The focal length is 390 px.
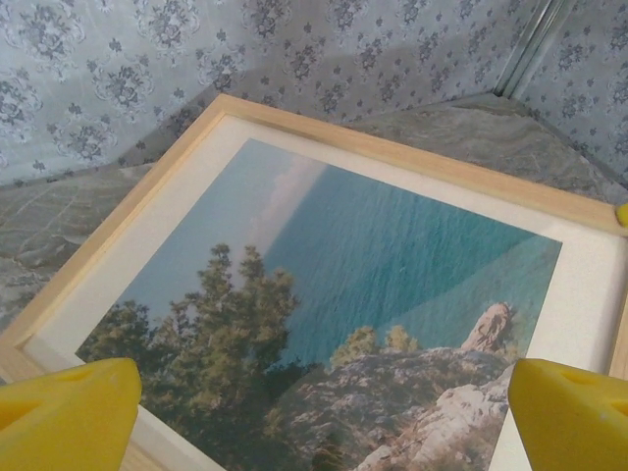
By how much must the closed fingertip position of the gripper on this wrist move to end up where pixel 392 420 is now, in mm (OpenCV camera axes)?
(46, 85, 157)

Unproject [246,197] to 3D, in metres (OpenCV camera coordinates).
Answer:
(-0.067, -0.036, 0.361)

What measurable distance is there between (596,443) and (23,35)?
1.615 feet

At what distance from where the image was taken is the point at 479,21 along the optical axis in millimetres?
638

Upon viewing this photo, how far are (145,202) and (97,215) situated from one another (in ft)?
0.337

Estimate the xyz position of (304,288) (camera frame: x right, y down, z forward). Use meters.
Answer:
(-0.011, 0.042, 0.308)

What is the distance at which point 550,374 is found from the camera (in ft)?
0.258

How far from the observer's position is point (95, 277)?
1.110 ft

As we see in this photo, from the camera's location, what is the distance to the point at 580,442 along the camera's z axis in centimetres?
6.9

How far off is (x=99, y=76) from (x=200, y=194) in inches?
7.44

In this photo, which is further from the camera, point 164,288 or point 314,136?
point 314,136

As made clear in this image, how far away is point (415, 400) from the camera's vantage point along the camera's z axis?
0.839ft

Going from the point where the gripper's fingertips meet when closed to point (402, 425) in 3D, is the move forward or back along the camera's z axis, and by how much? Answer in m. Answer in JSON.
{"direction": "forward", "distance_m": 0.155}

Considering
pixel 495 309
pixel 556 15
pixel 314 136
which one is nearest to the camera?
pixel 495 309

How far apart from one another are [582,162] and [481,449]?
1.964 feet

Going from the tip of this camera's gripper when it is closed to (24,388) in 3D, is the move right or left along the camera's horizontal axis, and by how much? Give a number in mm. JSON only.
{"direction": "left", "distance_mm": 59}

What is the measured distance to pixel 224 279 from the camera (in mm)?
321

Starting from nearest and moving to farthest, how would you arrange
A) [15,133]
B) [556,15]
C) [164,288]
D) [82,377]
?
1. [82,377]
2. [164,288]
3. [15,133]
4. [556,15]

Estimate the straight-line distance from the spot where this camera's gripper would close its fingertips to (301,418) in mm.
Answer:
187

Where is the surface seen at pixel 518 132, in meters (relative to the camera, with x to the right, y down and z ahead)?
(0.356, -0.184, 0.682)

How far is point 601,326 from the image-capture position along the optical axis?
0.258 metres

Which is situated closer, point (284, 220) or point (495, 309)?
point (495, 309)

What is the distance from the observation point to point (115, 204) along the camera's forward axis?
1.474ft

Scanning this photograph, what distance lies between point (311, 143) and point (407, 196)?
0.364 feet

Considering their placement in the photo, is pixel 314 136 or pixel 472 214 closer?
pixel 472 214

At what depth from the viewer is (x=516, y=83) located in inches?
30.77

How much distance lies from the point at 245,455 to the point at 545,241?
0.874ft
